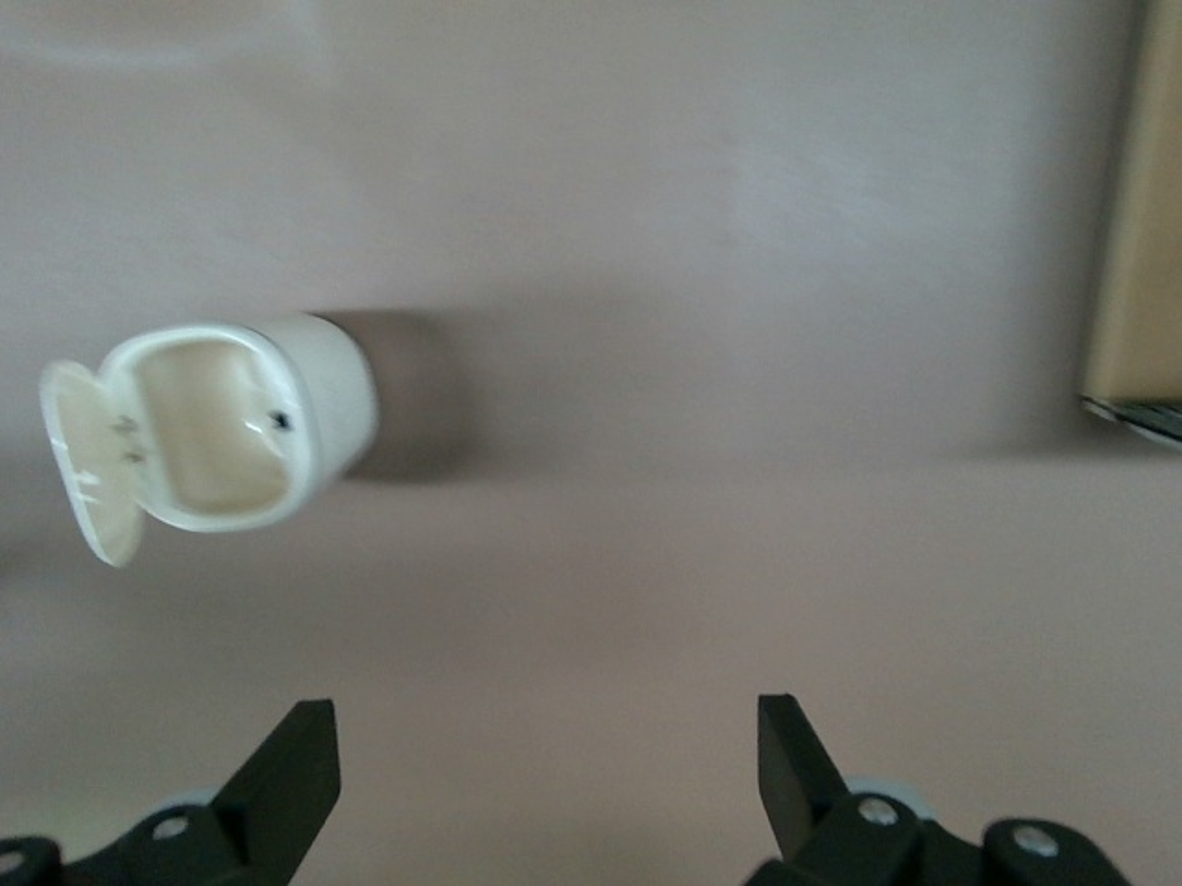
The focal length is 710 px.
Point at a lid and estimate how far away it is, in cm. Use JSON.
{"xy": [87, 432], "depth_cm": 40.3}
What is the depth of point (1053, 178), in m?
0.483
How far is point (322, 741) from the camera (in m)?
0.134
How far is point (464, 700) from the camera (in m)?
0.633
